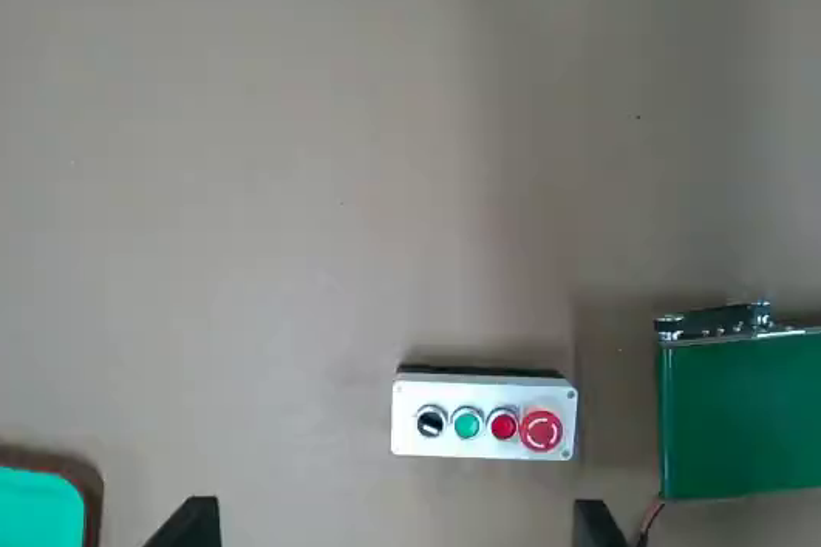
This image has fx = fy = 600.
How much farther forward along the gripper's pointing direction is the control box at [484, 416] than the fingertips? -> 38.6 cm in the pointing direction.
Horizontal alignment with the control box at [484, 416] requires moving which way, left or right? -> Right!
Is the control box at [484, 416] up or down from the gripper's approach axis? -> You'd move down.
